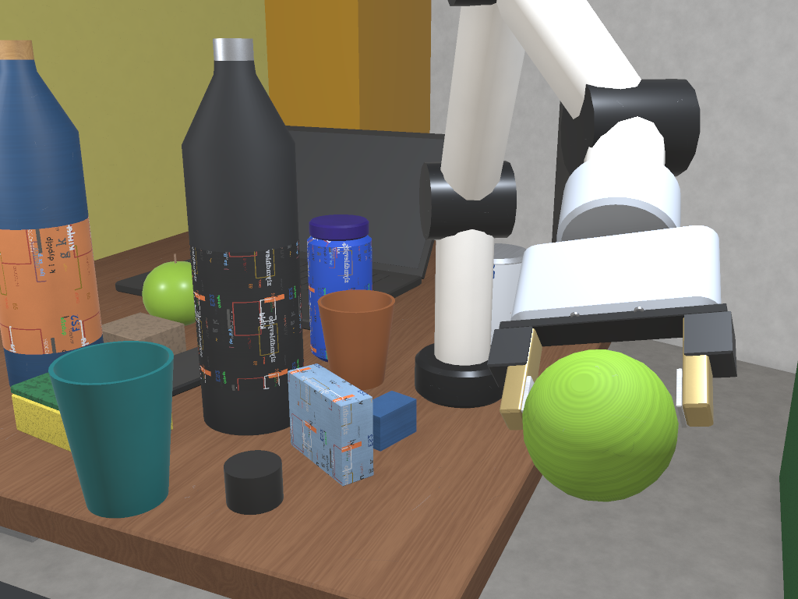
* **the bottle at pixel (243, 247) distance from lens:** 607mm.
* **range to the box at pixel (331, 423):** 573mm.
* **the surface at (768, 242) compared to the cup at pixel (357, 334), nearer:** The cup at pixel (357, 334).
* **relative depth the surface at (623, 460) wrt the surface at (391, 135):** -809mm.
